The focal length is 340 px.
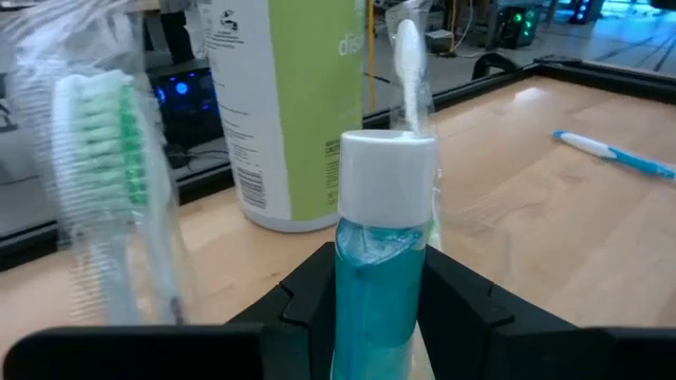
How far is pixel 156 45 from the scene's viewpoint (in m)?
2.25

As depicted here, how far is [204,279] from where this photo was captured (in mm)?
234

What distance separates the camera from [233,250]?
257 millimetres

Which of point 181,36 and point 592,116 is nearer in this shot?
point 592,116

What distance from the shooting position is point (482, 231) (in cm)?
27.2

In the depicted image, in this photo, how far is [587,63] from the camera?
594 millimetres

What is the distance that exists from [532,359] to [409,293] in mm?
34

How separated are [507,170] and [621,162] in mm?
120

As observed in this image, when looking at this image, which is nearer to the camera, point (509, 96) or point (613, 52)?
point (509, 96)

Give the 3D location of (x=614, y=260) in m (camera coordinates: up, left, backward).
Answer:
(-0.048, -0.198, -0.246)

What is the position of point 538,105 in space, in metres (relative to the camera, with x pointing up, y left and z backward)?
(0.129, -0.287, -0.494)

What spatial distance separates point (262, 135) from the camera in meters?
0.23

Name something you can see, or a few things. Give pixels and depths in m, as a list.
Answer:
- small blue white-capped tube [379,253]: 0.075 m

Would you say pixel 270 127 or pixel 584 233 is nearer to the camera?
pixel 270 127

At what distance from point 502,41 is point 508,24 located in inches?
7.73

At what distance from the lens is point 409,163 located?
71mm

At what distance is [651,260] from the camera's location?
245 mm

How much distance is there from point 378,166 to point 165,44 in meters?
2.69
